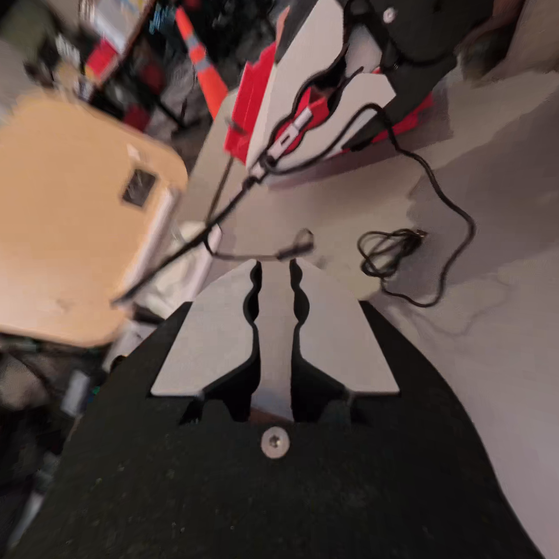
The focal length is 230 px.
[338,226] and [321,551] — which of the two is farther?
[338,226]

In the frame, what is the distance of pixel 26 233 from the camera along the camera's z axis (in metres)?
0.321

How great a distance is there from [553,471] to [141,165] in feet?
1.902

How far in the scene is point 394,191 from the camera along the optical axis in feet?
1.014

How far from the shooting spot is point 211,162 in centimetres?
62.9

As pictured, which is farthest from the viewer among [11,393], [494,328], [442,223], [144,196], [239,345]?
[11,393]

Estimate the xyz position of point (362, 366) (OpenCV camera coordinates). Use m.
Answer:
(0.024, 0.026, 0.069)

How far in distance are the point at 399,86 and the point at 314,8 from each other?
0.206ft

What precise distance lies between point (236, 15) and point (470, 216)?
400.3 cm

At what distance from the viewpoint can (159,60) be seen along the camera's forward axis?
14.189 ft

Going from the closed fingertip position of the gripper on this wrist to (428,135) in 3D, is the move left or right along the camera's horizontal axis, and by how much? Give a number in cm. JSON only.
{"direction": "right", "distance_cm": 19.8}

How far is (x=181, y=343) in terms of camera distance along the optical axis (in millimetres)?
76

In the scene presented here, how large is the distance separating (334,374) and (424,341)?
21.8 centimetres

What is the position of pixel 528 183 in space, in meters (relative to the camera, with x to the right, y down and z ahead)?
(0.247, -0.095, 0.233)

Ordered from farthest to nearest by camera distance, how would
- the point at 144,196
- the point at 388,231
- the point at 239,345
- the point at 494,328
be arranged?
the point at 144,196 → the point at 388,231 → the point at 494,328 → the point at 239,345

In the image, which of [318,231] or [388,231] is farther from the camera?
[318,231]

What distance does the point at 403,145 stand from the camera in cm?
32.4

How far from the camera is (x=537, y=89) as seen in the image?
25.5 cm

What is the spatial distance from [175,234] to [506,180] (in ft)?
1.800

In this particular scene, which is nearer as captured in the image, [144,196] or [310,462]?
[310,462]

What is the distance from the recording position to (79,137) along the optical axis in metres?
0.355

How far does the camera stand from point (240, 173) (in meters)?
0.533

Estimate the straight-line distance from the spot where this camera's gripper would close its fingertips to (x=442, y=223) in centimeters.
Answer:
22.8

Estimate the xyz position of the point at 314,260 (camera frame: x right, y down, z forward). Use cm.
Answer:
(5.1, -2.8, 34.5)

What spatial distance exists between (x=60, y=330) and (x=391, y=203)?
0.483 m

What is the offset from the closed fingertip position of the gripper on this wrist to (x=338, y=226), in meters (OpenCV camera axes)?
(0.087, -0.066, 0.196)

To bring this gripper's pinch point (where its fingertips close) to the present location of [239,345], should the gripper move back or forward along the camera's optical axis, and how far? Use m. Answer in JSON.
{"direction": "back", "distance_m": 0.067}
